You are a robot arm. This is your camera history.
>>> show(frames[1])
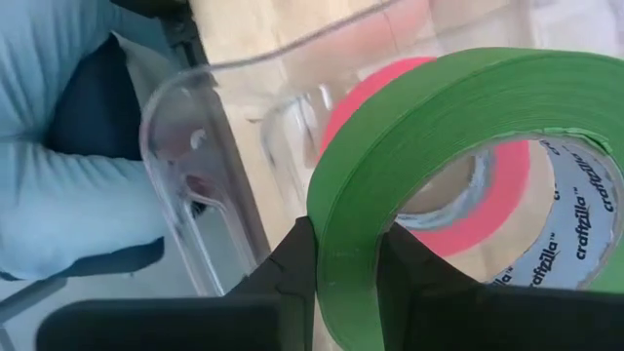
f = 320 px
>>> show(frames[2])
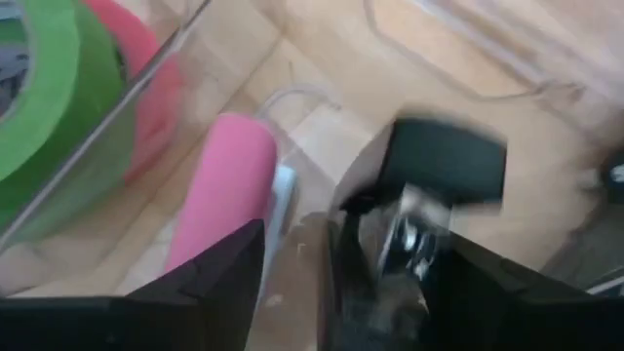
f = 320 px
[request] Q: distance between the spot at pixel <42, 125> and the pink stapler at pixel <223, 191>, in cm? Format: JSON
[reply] {"estimate_cm": 8.3}
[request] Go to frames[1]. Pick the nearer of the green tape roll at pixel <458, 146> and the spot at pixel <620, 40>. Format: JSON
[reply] {"estimate": "green tape roll at pixel <458, 146>"}
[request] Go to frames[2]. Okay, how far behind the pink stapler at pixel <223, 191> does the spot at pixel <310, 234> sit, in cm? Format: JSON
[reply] {"estimate_cm": 8.0}
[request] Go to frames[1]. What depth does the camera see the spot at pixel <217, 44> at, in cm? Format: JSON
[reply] {"estimate_cm": 22.2}
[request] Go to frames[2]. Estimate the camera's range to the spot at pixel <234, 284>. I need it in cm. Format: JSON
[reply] {"estimate_cm": 7.3}
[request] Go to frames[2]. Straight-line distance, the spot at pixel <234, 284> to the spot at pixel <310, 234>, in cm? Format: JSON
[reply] {"estimate_cm": 12.3}
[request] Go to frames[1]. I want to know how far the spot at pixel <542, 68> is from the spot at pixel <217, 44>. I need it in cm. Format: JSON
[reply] {"estimate_cm": 20.3}
